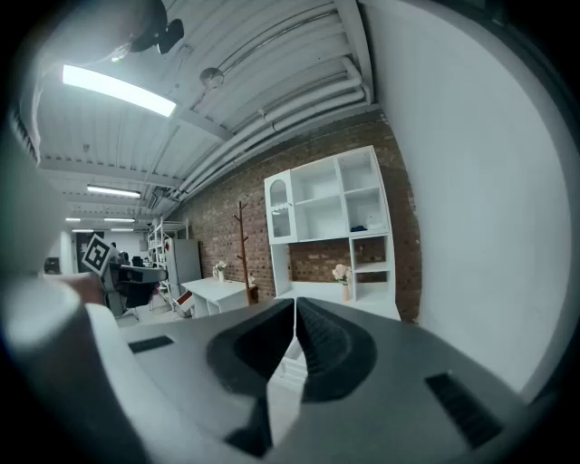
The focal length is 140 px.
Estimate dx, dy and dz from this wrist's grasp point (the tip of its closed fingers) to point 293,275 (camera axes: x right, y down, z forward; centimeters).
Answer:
(-0.9, 43.8, 139.8)

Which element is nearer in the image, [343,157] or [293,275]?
[343,157]

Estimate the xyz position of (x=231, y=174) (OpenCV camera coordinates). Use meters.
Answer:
(-1.059, -0.962, 2.085)

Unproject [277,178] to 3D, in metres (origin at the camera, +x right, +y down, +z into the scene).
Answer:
(-0.157, -0.492, 1.224)

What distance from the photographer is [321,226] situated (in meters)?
1.28

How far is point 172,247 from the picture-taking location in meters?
1.99

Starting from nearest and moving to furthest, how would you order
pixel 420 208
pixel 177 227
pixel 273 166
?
1. pixel 420 208
2. pixel 273 166
3. pixel 177 227

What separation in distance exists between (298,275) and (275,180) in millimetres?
1024

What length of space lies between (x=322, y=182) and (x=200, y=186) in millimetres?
2374

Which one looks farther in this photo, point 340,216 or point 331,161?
point 340,216

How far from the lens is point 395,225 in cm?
104.2

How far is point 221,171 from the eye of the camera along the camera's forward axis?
2013mm

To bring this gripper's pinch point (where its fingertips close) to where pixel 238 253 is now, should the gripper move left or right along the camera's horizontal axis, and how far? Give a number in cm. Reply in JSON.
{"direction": "left", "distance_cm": 82.0}

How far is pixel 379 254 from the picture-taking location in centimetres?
110.0

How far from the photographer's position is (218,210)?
2.21 m

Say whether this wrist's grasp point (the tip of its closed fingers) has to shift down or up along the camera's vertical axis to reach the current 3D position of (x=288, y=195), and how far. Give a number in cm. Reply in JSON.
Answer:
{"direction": "up", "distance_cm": 36.9}

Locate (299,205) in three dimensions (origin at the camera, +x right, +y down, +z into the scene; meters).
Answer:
(0.043, -0.230, 1.179)

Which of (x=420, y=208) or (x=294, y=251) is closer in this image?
(x=420, y=208)

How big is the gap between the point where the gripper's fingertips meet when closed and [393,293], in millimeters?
1041

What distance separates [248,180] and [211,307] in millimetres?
1755

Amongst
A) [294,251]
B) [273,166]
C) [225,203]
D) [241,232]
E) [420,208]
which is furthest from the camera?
[225,203]

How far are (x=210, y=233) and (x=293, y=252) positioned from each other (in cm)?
176.9

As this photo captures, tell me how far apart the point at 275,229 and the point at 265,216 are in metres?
0.54

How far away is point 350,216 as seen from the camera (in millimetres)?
1147

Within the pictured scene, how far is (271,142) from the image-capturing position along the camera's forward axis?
1.58 metres

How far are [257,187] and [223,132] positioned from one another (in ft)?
3.20

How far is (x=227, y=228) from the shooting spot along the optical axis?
2067 mm
